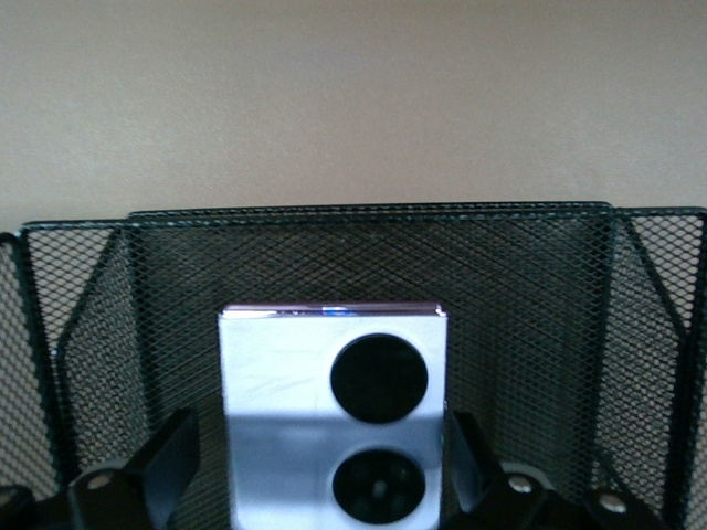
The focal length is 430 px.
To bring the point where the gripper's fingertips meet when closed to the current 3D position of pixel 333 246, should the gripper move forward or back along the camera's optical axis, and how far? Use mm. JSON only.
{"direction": "forward", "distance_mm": 51}

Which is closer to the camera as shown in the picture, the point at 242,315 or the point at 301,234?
the point at 242,315

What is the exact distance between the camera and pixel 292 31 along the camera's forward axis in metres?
0.200

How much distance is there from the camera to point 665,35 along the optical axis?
0.662 feet

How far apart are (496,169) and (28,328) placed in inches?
8.10

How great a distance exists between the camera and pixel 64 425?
0.162 m

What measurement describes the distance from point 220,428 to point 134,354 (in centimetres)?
6.1

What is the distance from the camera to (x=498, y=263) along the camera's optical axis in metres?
0.217

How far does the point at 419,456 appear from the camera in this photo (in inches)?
5.58

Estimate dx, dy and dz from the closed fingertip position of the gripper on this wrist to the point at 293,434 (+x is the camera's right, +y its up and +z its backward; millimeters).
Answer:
(-10, 5, 24)

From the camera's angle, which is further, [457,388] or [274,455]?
[457,388]

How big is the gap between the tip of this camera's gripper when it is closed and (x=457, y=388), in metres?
0.093

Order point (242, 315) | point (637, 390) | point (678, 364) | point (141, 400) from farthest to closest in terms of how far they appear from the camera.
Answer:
point (141, 400)
point (637, 390)
point (678, 364)
point (242, 315)

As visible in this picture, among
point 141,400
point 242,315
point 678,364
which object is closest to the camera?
point 242,315

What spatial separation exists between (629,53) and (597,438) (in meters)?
0.197

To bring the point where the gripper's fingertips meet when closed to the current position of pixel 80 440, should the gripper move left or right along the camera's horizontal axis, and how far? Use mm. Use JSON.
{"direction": "left", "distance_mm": 101}

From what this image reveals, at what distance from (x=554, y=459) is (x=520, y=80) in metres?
0.203

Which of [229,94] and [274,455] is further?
[229,94]

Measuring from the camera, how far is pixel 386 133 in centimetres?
20.8

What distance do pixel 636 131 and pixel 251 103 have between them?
0.189m

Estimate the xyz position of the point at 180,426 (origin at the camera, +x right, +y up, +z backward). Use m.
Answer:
(-0.056, -0.051, -0.135)

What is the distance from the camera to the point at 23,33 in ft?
0.656

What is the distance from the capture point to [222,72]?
0.666 ft

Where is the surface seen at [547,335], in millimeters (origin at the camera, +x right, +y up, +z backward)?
(101, -36, -224)

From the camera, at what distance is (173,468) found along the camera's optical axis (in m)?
0.129

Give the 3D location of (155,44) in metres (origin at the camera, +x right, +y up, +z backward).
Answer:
(-0.095, 0.105, -0.201)

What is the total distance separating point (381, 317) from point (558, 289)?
5.08 inches
